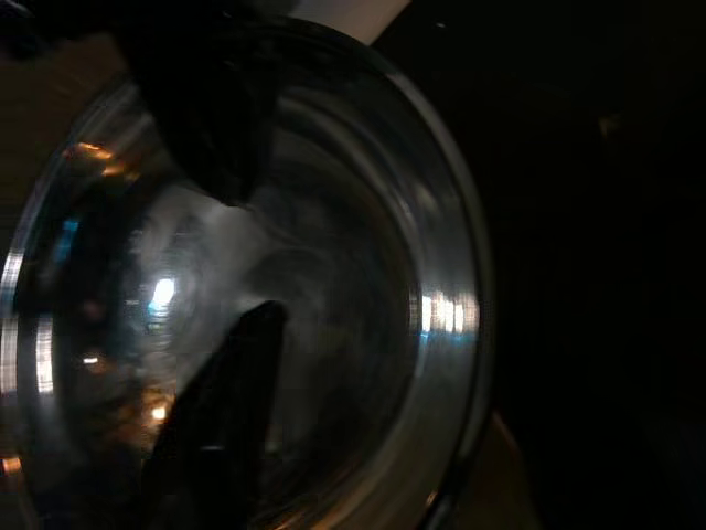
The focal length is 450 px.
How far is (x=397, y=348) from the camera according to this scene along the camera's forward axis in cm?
13.1

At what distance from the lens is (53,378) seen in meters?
0.15

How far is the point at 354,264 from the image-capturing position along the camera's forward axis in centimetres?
14.1

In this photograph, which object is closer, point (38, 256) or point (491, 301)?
point (491, 301)

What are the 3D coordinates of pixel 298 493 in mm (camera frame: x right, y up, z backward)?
(-17, -68, -133)

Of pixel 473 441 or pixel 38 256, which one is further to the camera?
pixel 38 256

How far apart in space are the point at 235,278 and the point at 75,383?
0.07m

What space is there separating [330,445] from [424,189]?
79 millimetres

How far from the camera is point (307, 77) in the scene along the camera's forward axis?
125 millimetres

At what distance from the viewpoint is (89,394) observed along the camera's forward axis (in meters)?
0.16

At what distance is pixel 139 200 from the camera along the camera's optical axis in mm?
160

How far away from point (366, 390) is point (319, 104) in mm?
85

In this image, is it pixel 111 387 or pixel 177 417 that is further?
pixel 111 387

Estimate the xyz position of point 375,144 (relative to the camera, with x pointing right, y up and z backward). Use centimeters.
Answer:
(0.5, 3.4, -12.8)

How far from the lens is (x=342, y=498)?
127 mm

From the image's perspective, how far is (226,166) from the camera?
0.438 feet

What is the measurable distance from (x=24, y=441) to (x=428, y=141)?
6.12 inches

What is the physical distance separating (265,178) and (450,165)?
0.07 meters

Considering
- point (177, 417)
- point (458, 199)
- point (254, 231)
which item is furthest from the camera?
point (254, 231)

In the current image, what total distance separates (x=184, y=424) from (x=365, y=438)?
2.68 inches

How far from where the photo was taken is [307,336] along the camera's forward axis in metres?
0.14

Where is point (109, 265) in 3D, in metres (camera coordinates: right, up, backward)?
(-0.090, -0.001, -0.163)

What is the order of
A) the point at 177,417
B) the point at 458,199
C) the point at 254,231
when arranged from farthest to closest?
the point at 254,231 > the point at 458,199 > the point at 177,417
